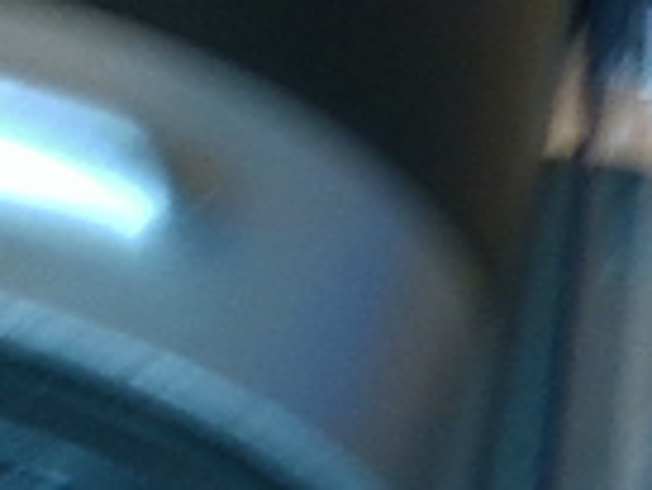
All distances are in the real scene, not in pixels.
> I'd like to know the distance between pixel <421, 216> and pixel <164, 145>.
3.6 cm
> Tell me if pixel <164, 145> is nearer to the camera than 9 cm.
No
> Does pixel <421, 216> fall at a range of less than 30 cm from the camera?
Yes
> Give me the depth of pixel <316, 2>.
16.2 cm
> Tell me if pixel <616, 11> is beyond 22 cm from the camera.
Yes
> From this vantage point, how far off is pixel <88, 159>?
13.6 cm
